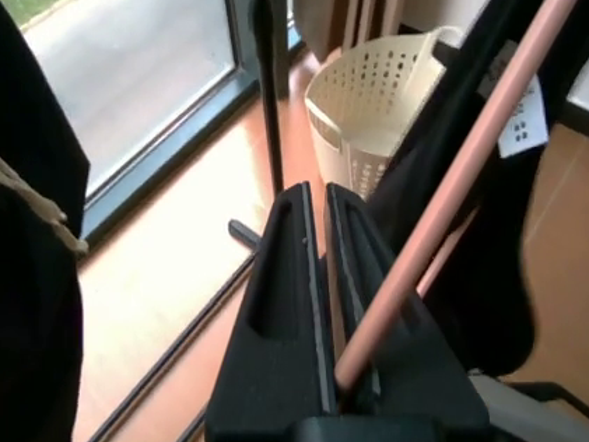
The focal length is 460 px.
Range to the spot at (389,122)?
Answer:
From the viewpoint of this photo, the spot at (389,122) is 1.27 m away.
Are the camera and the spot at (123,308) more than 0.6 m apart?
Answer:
yes
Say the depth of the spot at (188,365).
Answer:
In this image, the depth of the spot at (188,365) is roughly 1.13 m.
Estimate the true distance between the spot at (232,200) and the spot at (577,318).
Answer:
The spot at (232,200) and the spot at (577,318) sit about 0.98 m from each other.
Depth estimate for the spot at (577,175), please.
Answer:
The spot at (577,175) appears at a camera distance of 1.36 m.
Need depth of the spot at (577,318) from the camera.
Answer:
The distance between the camera and the spot at (577,318) comes out to 1.18 m.
